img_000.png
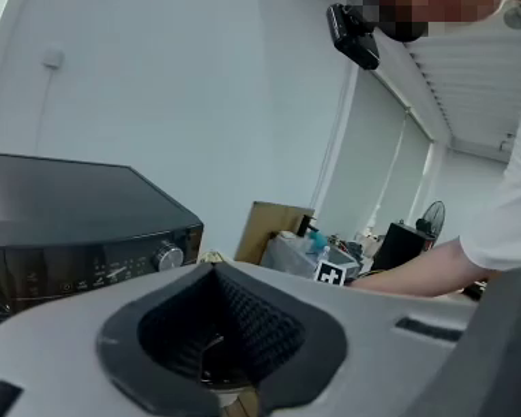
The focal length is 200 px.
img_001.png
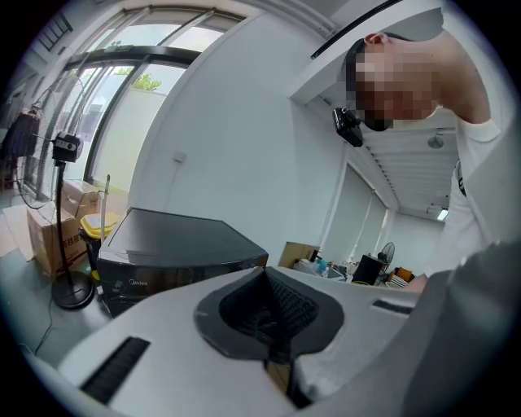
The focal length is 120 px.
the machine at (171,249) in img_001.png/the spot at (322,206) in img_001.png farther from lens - the spot at (322,206) in img_001.png
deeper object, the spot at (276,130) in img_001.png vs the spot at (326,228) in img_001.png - the spot at (326,228) in img_001.png
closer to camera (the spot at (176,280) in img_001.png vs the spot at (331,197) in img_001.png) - the spot at (176,280) in img_001.png
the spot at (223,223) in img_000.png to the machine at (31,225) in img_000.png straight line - 1.20 m
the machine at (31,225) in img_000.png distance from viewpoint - 0.21 m
